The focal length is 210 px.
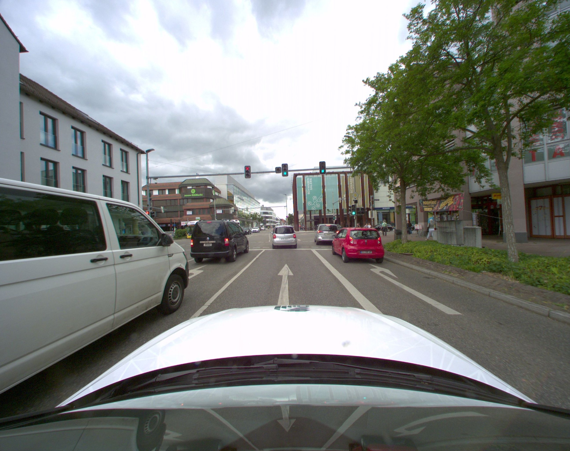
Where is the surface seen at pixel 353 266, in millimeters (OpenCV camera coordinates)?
(2406, 1542, 7912)

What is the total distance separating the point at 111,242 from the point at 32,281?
34.0 inches

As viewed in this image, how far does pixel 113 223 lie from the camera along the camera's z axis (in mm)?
2571

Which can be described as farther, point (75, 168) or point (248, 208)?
point (248, 208)

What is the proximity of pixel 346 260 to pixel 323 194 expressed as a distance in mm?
40267

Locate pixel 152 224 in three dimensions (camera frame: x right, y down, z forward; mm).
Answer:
(-2172, 0, 3392)

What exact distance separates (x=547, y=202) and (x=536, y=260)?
1253 cm

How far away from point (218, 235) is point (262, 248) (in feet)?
13.8

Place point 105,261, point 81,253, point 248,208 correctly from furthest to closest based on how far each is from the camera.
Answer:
1. point 248,208
2. point 105,261
3. point 81,253

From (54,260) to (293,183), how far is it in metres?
52.8

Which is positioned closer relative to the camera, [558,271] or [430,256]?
[558,271]

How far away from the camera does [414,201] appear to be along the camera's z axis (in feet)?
68.3

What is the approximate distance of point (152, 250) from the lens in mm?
3273

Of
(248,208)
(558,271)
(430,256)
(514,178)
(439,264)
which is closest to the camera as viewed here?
(558,271)

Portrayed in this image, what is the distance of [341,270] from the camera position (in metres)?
7.32

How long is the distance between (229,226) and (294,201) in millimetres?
49419

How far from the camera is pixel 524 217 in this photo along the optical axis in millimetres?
11777

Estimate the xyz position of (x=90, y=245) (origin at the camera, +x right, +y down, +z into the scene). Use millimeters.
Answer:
(-2238, 233, 2407)

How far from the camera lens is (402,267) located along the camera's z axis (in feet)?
25.4

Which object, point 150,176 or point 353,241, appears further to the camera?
point 150,176

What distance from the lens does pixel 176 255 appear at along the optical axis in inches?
155

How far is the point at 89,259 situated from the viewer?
7.35 ft

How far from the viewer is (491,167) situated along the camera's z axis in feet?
44.0
